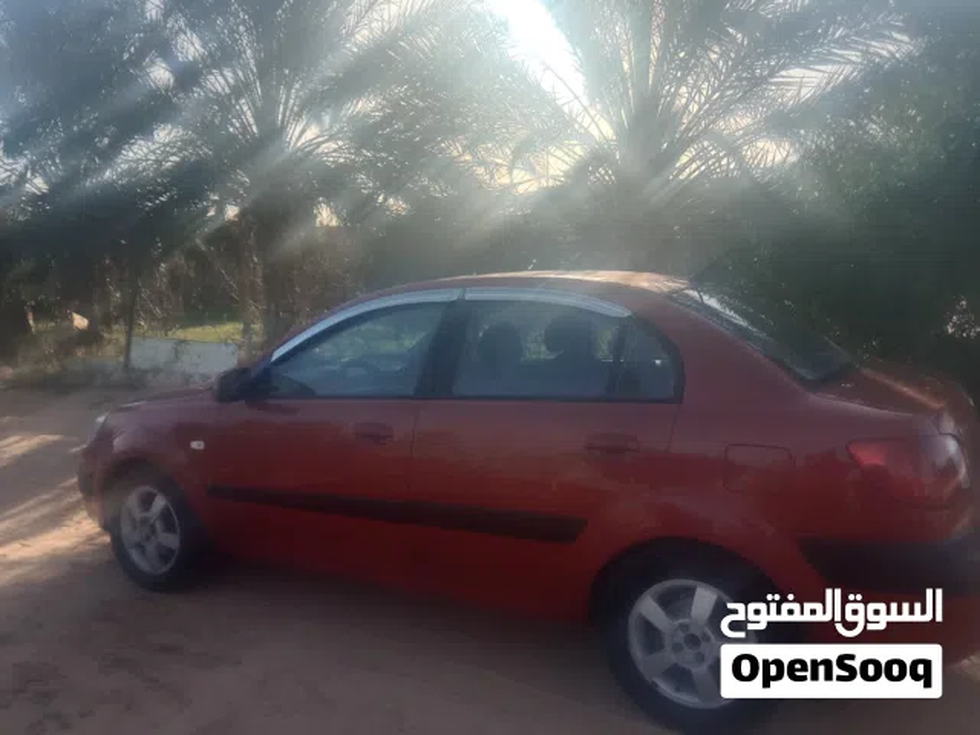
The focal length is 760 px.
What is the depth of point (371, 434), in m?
2.811
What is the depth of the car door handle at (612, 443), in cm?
238.1
